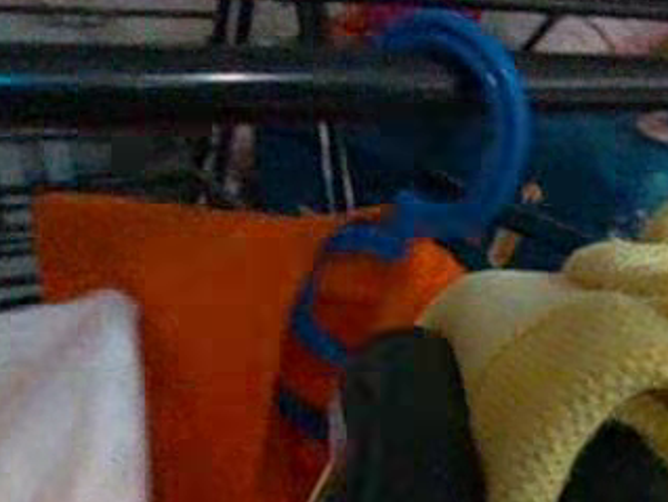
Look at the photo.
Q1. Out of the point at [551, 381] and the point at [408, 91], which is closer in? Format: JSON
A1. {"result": "point at [551, 381]"}

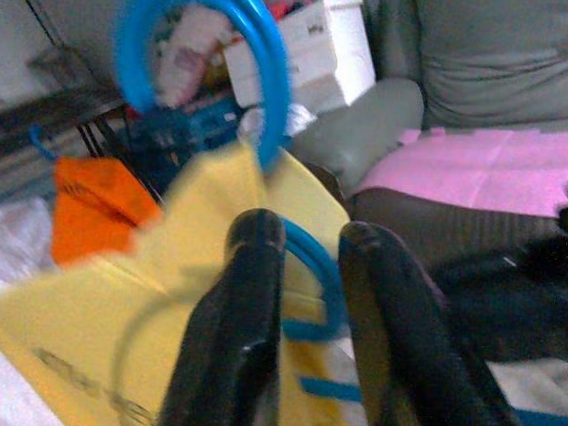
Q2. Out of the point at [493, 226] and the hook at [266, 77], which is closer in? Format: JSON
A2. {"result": "hook at [266, 77]"}

